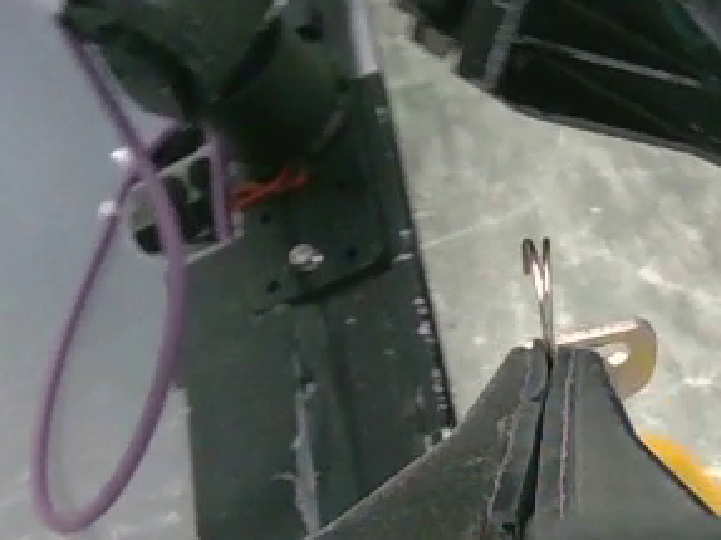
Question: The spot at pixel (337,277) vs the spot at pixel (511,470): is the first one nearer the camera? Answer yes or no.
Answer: No

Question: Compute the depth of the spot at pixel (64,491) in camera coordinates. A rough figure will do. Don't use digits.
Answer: Fifty-three centimetres

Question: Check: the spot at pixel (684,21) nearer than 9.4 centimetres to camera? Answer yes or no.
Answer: No

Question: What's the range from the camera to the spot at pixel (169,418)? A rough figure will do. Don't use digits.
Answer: Fifty-two centimetres

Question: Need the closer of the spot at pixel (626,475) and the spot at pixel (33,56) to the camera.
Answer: The spot at pixel (626,475)

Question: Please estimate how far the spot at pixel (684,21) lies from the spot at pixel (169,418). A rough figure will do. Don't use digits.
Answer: Thirty-six centimetres

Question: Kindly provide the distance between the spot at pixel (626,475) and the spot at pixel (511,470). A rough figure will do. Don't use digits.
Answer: One centimetre

